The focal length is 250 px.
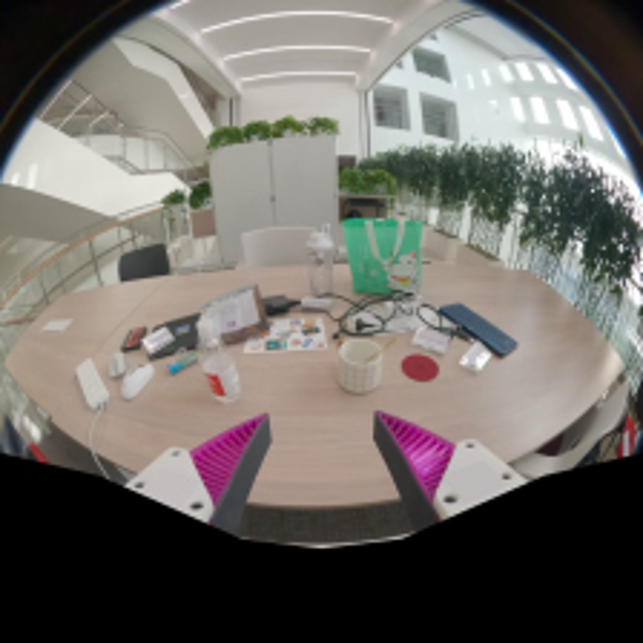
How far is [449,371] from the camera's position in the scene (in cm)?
52.2

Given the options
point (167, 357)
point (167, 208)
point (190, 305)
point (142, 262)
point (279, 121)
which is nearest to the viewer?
point (167, 357)

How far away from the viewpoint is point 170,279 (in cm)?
109.6

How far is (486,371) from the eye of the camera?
505mm

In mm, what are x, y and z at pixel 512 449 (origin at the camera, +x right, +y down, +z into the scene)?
(356, 243, 314)

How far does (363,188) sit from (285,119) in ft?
4.36

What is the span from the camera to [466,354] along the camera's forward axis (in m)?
0.55

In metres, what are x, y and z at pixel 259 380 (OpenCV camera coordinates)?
(-0.138, 0.131, 0.525)

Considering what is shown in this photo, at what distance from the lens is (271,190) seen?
2639 mm

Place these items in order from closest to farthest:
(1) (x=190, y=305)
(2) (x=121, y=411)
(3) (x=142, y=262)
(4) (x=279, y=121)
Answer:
(2) (x=121, y=411), (1) (x=190, y=305), (3) (x=142, y=262), (4) (x=279, y=121)

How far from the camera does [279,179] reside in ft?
8.44

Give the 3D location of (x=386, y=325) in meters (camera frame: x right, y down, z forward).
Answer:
(0.176, 0.016, 0.687)

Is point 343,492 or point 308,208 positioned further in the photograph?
point 308,208

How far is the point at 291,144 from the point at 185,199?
1.54m

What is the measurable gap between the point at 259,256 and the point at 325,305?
2.011 feet

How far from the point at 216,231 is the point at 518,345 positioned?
10.453ft

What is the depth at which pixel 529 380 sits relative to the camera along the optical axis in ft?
1.49

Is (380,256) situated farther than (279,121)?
No

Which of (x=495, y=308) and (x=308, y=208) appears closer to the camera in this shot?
(x=495, y=308)

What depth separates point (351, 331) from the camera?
669 millimetres

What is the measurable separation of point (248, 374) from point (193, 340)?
232 millimetres

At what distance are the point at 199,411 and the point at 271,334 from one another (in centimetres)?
29.9

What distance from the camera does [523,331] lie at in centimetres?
63.4
